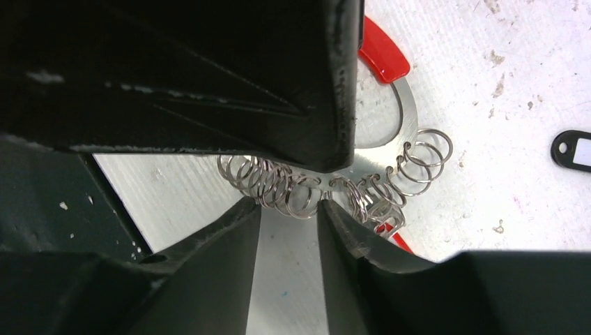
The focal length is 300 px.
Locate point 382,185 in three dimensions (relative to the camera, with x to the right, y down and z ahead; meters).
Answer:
(0.049, 0.010, 0.167)

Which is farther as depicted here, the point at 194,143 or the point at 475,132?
the point at 475,132

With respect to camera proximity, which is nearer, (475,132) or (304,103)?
(304,103)

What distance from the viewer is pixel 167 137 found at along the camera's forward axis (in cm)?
6.4

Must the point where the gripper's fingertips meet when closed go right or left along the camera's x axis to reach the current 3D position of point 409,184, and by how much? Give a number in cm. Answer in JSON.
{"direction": "right", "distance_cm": 6.8}

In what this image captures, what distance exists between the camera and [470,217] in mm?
172

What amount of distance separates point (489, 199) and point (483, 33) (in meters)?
0.091

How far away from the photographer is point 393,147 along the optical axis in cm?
16.5

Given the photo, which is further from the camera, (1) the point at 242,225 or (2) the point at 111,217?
(2) the point at 111,217

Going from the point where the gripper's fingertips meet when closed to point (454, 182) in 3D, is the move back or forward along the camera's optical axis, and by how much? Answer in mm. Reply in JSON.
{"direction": "forward", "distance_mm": 20}

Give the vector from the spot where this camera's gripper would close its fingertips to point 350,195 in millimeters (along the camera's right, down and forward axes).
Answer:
(35, -2, 18)

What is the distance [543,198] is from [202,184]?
0.194m

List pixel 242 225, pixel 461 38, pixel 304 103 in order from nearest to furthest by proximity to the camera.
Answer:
pixel 304 103 < pixel 242 225 < pixel 461 38

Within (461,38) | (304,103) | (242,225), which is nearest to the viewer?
(304,103)

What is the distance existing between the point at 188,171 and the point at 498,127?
0.566ft

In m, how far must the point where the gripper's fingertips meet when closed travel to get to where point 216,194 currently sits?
0.042

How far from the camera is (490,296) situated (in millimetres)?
31

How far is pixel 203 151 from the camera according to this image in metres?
0.070

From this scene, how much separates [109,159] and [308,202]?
0.109m

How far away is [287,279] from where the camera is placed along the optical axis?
0.171 metres

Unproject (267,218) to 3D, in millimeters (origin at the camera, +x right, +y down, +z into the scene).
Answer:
(-14, 28, 167)

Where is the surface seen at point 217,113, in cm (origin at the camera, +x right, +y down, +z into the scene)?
(-1.6, -1.1, 6.5)

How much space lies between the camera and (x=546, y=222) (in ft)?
0.573

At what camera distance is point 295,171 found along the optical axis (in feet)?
0.534

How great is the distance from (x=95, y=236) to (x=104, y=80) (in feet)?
0.508

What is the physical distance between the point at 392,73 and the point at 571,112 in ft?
0.350

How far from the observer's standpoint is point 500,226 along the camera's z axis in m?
0.173
